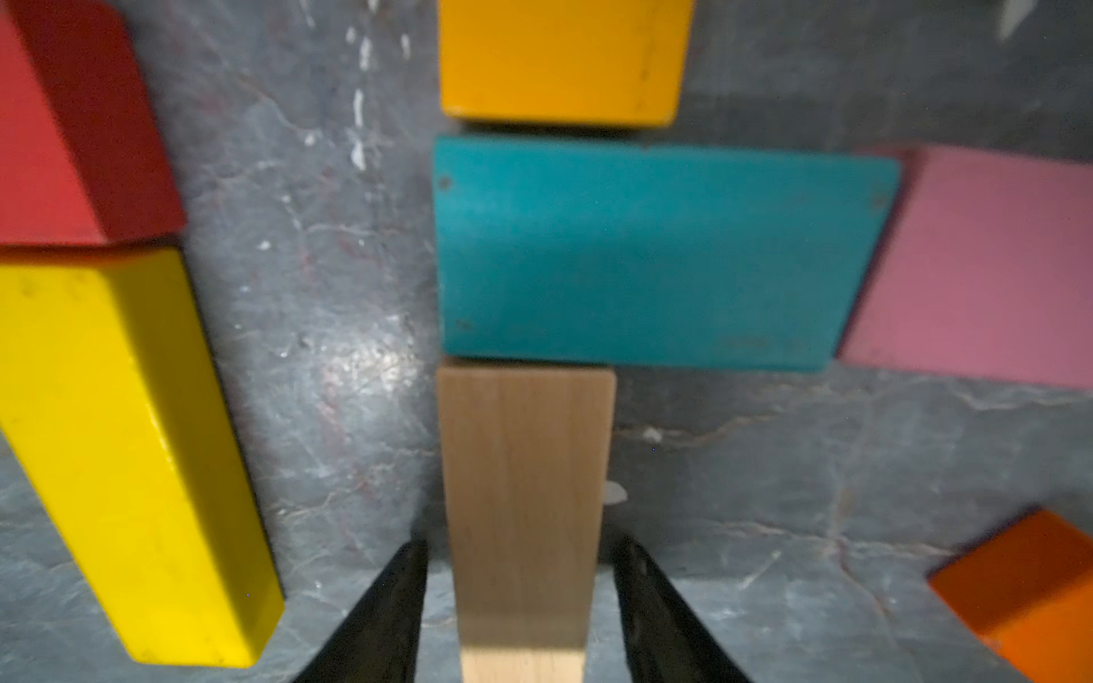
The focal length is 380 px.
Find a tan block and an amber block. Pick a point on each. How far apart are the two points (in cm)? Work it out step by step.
Tan block: at (524, 502), depth ≈ 7.3 cm
Amber block: at (562, 59), depth ≈ 4.5 cm
Gap in the image plane ≈ 6.0 cm
Depth gap = 7.3 - 4.5 = 2.8 cm
Total distance = sqrt(gap in the image plane^2 + depth gap^2) = sqrt(6.0^2 + 2.8^2) = 6.6 cm
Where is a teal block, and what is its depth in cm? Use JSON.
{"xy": [651, 254], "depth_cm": 5.3}
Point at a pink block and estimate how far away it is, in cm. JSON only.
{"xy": [982, 266], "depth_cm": 5.4}
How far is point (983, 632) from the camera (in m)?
0.086
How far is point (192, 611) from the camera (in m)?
0.084
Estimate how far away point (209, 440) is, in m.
0.076
